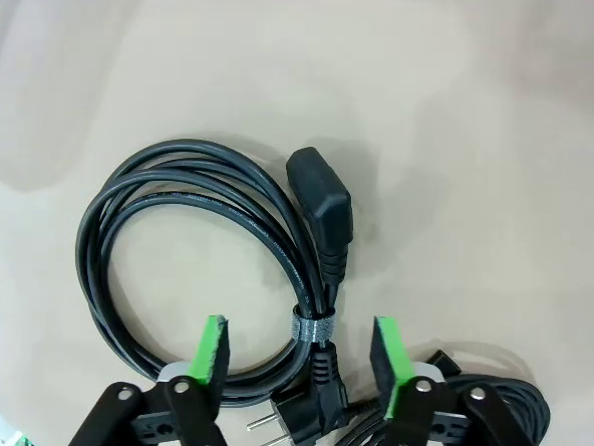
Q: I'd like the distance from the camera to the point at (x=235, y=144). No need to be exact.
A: around 17 cm
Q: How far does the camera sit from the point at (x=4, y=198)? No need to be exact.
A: around 20 cm
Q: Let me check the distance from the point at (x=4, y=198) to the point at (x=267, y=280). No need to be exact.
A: around 20 cm
